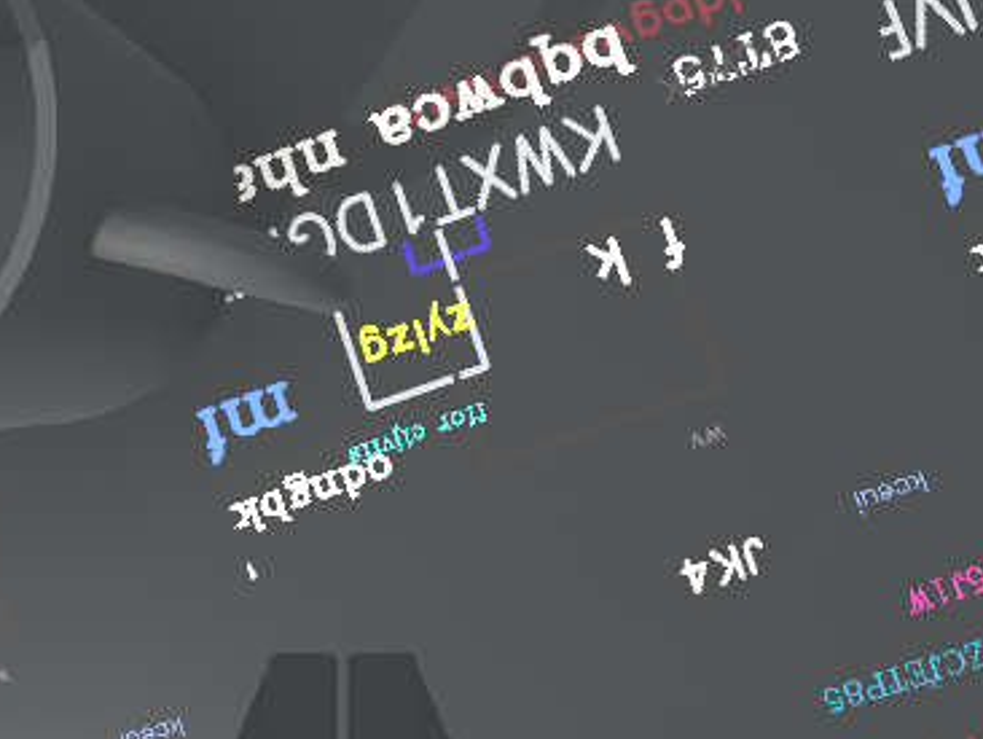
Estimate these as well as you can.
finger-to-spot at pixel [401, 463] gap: 16.8 centimeters
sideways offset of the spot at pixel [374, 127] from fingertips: right 0.8 centimeters
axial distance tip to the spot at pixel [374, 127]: 18.7 centimeters
